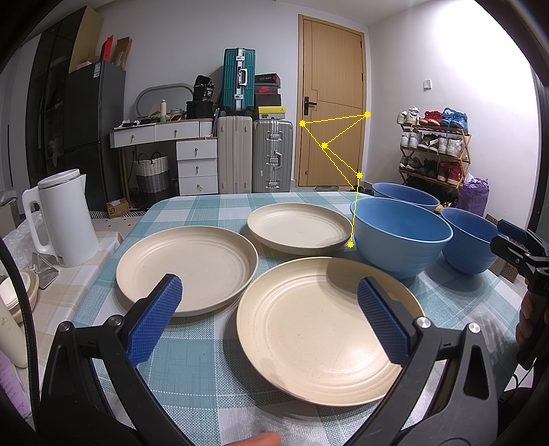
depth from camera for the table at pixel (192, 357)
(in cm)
17cm
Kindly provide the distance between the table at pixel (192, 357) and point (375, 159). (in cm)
325cm
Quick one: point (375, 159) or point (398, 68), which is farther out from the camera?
point (375, 159)
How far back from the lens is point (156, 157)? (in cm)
195cm
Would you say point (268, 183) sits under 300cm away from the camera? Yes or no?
yes
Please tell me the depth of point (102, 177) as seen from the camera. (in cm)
164cm
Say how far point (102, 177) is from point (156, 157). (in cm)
65cm
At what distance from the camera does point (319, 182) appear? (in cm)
288cm
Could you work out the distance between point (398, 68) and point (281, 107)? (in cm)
187cm
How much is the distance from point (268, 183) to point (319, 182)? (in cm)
109cm
